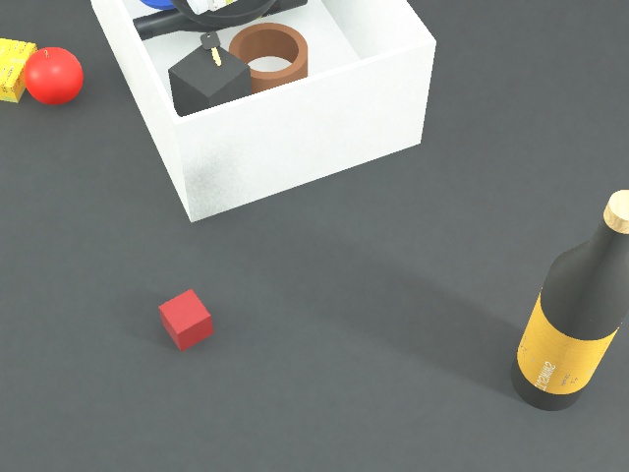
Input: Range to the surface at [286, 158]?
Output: I'd say 42.3 inches.
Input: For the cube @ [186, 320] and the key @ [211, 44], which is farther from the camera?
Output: Farther: the key
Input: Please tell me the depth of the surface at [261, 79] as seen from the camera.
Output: I'd say 45.4 inches.
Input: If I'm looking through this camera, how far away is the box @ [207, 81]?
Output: I'd say 43.7 inches.
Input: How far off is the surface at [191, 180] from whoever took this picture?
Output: The depth is 40.6 inches.
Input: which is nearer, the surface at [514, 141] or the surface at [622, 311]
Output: The surface at [622, 311] is nearer.
